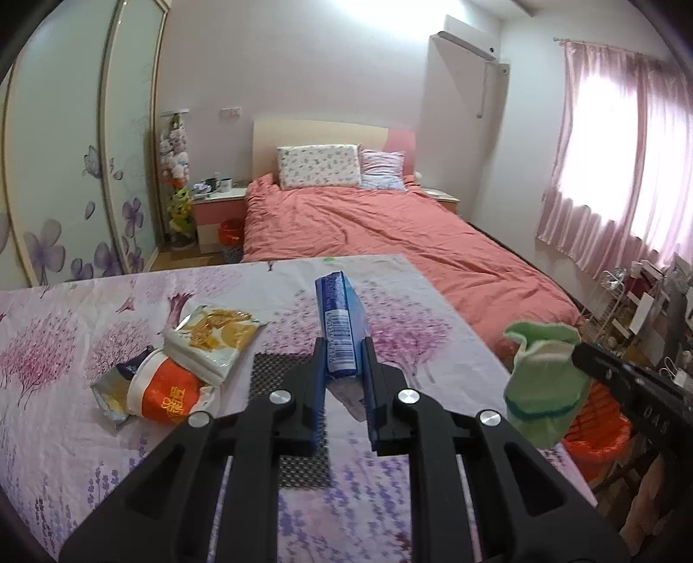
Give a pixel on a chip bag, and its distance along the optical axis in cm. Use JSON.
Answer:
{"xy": [214, 342], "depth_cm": 25.4}

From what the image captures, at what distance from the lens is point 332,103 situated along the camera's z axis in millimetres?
1885

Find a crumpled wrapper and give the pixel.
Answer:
(108, 392)

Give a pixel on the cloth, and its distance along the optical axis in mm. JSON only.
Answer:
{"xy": [543, 385], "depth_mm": 135}

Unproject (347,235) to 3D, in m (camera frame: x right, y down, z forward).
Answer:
(0.009, -0.228, 1.263)

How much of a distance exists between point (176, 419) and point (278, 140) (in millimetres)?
2131

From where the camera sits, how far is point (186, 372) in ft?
0.708

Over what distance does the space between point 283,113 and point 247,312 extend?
206.9cm

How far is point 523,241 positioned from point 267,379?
9.721ft

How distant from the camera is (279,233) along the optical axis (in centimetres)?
121.2

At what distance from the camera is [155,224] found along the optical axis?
1.759m

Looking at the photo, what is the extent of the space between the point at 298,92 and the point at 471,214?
2434mm

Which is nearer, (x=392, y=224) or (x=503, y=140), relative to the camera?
(x=392, y=224)

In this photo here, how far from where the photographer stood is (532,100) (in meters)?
1.796

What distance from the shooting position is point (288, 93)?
1722mm

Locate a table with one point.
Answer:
[65, 433]

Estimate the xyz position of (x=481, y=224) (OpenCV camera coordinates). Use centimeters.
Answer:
(167.3, -71.9, 291.6)

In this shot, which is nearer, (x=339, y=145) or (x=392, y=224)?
(x=392, y=224)

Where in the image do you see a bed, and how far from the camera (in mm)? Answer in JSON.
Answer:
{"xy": [367, 224], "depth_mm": 1418}

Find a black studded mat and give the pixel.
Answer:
(277,380)

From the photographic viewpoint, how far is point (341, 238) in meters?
1.220

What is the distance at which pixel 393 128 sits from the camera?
2.130 m

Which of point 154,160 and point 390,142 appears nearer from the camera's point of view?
point 154,160
